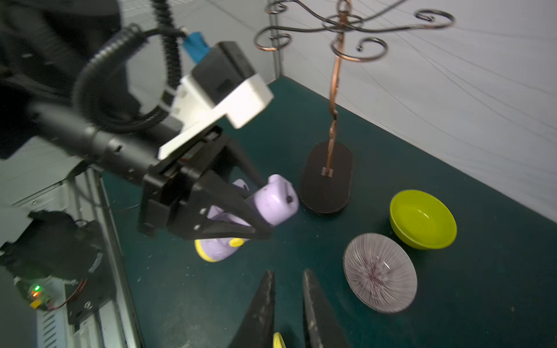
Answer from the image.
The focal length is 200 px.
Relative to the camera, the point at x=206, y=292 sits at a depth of 367 mm.
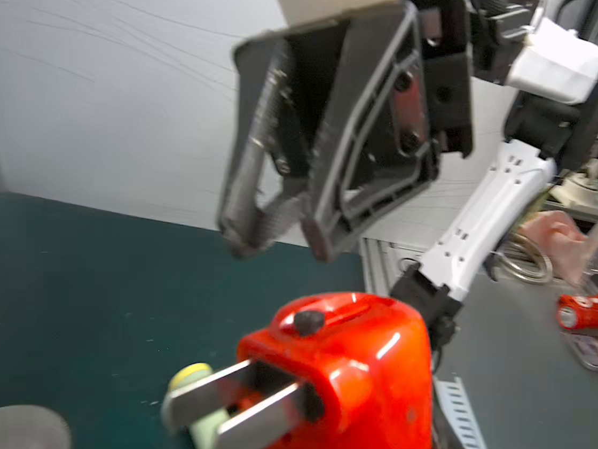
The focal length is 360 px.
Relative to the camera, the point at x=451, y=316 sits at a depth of 436 mm.
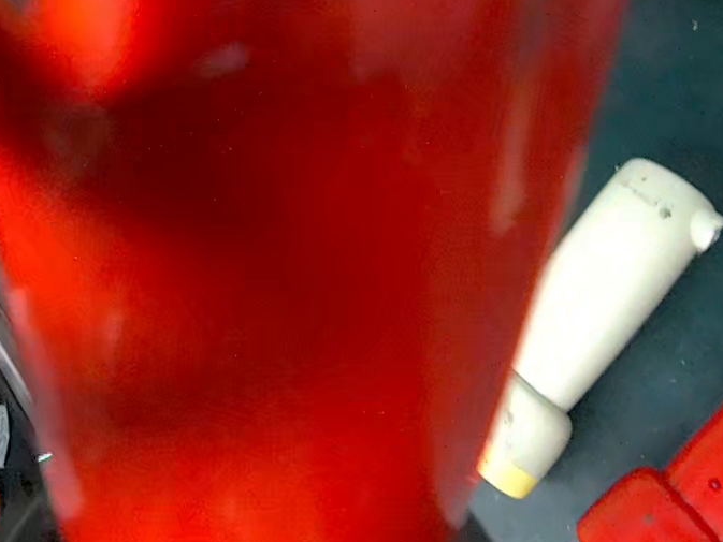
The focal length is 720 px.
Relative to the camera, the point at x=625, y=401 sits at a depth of 304 mm.
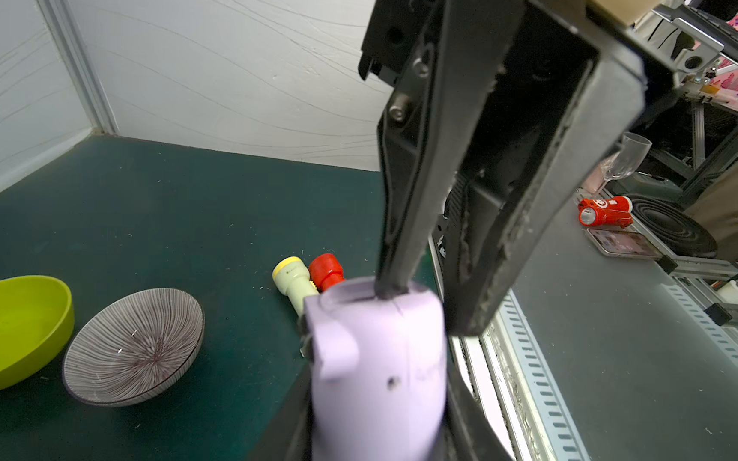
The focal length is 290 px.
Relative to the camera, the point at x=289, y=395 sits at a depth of 83 mm.
